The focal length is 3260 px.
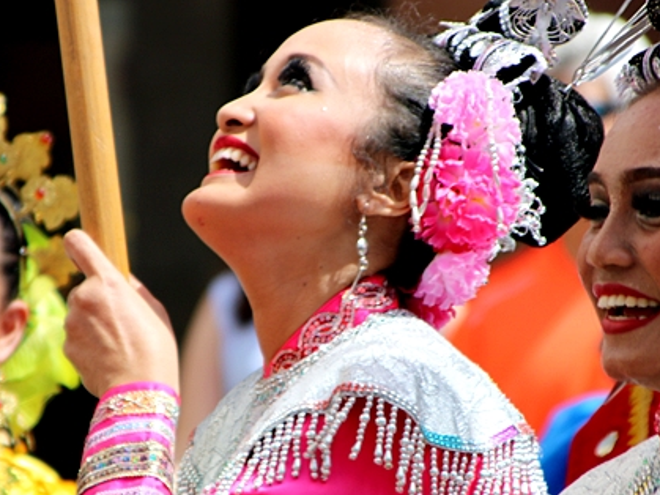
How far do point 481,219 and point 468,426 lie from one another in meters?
0.56

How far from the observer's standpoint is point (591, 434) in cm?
616

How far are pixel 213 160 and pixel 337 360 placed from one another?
563 mm

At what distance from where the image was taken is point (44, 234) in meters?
8.12

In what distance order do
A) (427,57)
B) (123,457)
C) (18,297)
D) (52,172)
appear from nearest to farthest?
(123,457), (427,57), (18,297), (52,172)

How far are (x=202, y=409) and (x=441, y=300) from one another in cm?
363

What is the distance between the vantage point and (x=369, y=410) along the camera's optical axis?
4.93 meters

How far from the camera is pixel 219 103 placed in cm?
1319

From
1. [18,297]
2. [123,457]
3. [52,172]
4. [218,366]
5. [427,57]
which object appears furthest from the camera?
[52,172]

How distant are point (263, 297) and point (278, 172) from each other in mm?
268

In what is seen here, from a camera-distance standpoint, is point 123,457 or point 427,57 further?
point 427,57

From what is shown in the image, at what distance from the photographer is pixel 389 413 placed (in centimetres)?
495

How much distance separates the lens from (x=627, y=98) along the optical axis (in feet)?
16.1

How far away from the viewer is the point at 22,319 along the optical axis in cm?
788

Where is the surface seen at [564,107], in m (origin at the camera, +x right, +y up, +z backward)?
(0.42, 0.25, -5.78)

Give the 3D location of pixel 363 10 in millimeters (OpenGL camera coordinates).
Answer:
(62, 448, -6165)

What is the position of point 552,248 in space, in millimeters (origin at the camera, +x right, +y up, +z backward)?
(609, -2, -8944)

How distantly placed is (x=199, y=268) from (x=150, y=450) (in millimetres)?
8300

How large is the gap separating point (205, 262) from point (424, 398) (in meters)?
8.37

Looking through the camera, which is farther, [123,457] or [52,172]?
[52,172]

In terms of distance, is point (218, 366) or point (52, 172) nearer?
point (218, 366)

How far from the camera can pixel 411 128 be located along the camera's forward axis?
5719 millimetres

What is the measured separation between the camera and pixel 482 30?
602 centimetres
